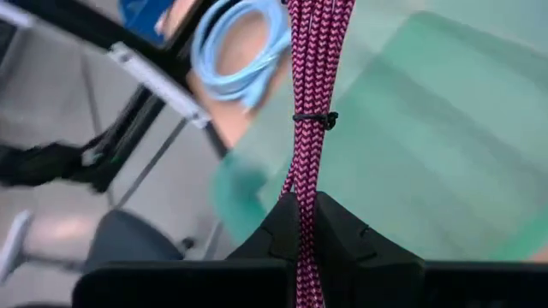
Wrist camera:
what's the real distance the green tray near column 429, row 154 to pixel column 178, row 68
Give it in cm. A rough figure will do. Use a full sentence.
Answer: The distance of the green tray near column 429, row 154 from pixel column 178, row 68 is about 37 centimetres.
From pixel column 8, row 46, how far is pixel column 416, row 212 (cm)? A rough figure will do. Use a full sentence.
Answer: The segment joining pixel column 8, row 46 and pixel column 416, row 212 has a length of 597 centimetres.
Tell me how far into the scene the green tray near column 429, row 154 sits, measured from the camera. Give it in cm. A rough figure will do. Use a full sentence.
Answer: As far as I can tell, the green tray near column 429, row 154 is 21 centimetres from the camera.
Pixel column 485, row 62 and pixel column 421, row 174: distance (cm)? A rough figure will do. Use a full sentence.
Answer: A straight line from pixel column 485, row 62 to pixel column 421, row 174 would be 9 centimetres long.
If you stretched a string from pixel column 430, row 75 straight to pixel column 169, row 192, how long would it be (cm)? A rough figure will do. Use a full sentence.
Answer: The segment joining pixel column 430, row 75 and pixel column 169, row 192 has a length of 181 centimetres.
